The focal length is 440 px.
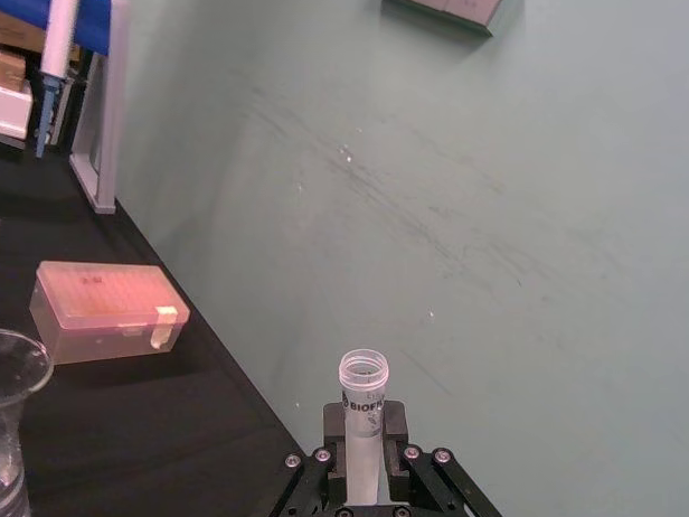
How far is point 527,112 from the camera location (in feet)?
2.131

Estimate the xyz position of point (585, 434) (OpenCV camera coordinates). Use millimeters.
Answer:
(331, 242, 597)

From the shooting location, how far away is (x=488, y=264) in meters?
0.682

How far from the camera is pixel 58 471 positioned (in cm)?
30.7

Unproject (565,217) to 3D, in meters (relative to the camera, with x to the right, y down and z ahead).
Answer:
(0.310, -0.057, 0.616)

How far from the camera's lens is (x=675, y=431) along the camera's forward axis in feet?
1.760

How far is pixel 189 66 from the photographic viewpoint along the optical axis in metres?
1.163

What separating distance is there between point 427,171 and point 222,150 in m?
0.562

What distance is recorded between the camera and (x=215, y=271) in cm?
109.2

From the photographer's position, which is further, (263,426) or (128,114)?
(128,114)

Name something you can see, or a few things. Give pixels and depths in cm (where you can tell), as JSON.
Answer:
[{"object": "test tube", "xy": [365, 401], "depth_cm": 14.5}, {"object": "pink tip box", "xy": [105, 311], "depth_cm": 38.3}, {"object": "beaker", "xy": [5, 417]}]

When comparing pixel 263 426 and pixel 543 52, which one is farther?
pixel 543 52

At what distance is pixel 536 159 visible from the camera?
0.641 meters

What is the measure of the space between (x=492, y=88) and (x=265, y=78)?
527mm

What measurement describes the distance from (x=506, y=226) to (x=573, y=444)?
12.68 inches

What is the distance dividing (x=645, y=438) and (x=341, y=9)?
0.873 meters

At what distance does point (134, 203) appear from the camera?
1.338m

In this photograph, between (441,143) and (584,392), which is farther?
(441,143)
